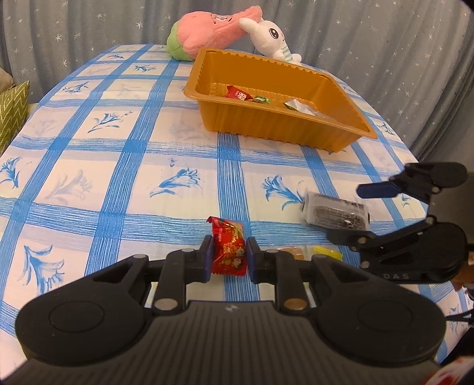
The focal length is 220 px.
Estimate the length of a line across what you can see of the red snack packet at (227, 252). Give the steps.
Actual span ≈ 4.1 cm
Edges: (224, 219), (230, 275)
Span in pixels = √((230 - 224)² + (275 - 219)²) = 56 px
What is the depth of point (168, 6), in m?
0.52
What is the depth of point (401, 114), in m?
0.87
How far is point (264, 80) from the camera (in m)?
0.39
